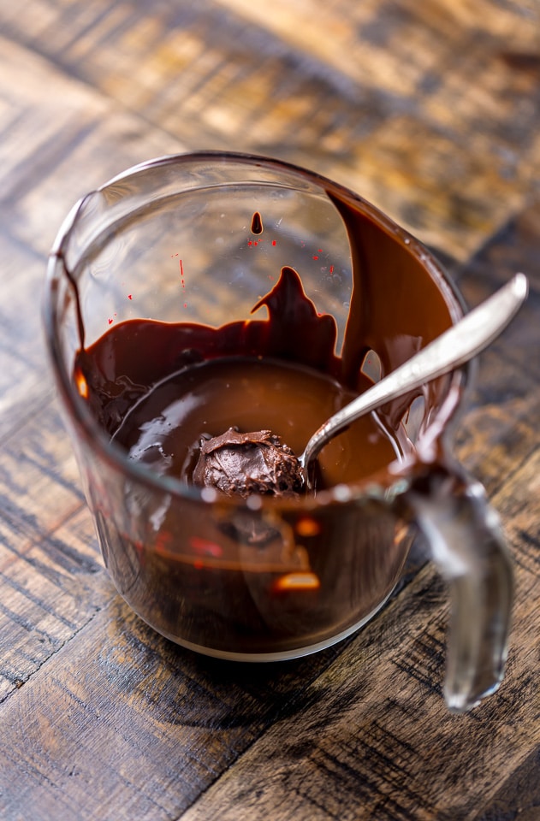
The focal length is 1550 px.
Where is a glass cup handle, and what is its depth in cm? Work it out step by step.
Position in the image: (466, 577)
Endpoints: (449, 466), (485, 695)
Apparent size = √((485 - 449)² + (695 - 466)²) = 232 px
Actual size ≈ 5.5 cm
Depth = focal length × actual size / apparent size = 1550 × 5.5 / 232 = 36.7 cm
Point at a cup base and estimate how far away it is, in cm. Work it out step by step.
Position in the image: (269, 655)
Endpoints: (153, 629), (384, 604)
Apparent size = √((384 - 153)² + (629 - 604)²) = 232 px
Actual size ≈ 6.5 cm
Depth = focal length × actual size / apparent size = 1550 × 6.5 / 232 = 43.4 cm
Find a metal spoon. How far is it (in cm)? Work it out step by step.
Position in the image: (429, 361)
Endpoints: (299, 458), (526, 289)
Apparent size = √((526 - 299)² + (458 - 289)²) = 283 px
Actual size ≈ 7.4 cm
Depth = focal length × actual size / apparent size = 1550 × 7.4 / 283 = 40.5 cm
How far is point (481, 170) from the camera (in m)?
0.557
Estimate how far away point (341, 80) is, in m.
0.582
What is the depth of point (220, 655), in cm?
43.5
